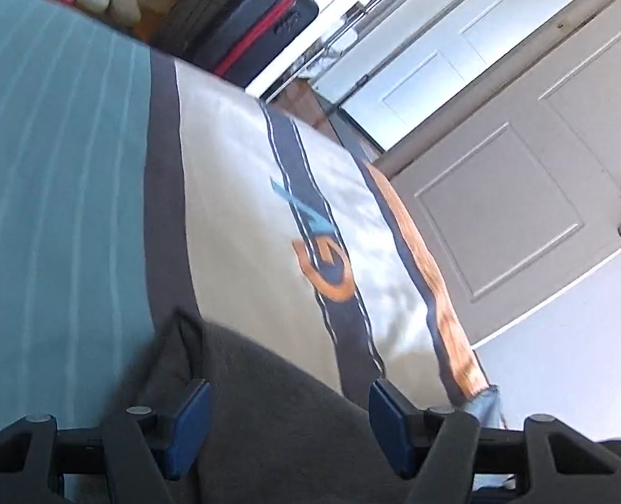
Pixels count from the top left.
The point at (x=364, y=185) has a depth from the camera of 64.4 cm.
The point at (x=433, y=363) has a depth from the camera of 46.4 cm.
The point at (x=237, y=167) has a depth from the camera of 41.0 cm.
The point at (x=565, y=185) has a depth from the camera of 148.9 cm.
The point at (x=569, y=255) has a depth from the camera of 144.0 cm.
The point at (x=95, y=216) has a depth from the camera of 25.2 cm.
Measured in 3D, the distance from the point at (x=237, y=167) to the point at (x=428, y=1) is 253.0 cm.
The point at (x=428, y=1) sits 237.4 cm from the camera.
